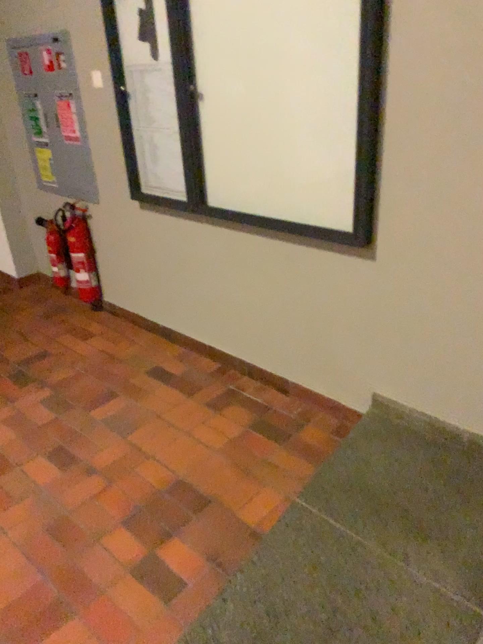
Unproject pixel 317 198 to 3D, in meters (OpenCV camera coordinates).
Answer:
(0.31, -0.47, 2.13)

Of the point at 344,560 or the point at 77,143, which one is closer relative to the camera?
the point at 344,560

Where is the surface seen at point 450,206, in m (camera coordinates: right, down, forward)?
(0.70, -0.36, 1.76)

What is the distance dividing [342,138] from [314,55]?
0.31 metres

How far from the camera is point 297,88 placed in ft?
6.60

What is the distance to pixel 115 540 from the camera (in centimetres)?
192

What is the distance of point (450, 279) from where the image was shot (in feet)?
6.08

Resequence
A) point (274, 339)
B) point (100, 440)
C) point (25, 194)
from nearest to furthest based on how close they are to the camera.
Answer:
point (100, 440), point (274, 339), point (25, 194)

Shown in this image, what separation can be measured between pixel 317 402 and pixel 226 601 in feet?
3.88

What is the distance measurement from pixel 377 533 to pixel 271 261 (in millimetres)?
1251

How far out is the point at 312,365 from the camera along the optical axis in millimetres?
2494

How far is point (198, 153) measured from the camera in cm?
249

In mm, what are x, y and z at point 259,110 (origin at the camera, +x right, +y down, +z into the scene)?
(77, -843, 2180)

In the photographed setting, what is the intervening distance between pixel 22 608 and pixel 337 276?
1649mm

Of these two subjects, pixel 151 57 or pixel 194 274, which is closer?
pixel 151 57

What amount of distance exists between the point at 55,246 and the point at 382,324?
253cm

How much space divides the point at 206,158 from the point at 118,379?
1.28 metres

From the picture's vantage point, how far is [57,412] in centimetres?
266

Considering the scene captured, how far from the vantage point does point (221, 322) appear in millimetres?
2873

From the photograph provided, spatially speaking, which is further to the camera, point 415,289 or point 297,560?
point 415,289

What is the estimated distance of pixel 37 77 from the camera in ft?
11.0

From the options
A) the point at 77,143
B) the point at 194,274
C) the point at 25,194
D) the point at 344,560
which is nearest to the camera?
the point at 344,560

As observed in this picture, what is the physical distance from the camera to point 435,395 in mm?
2068
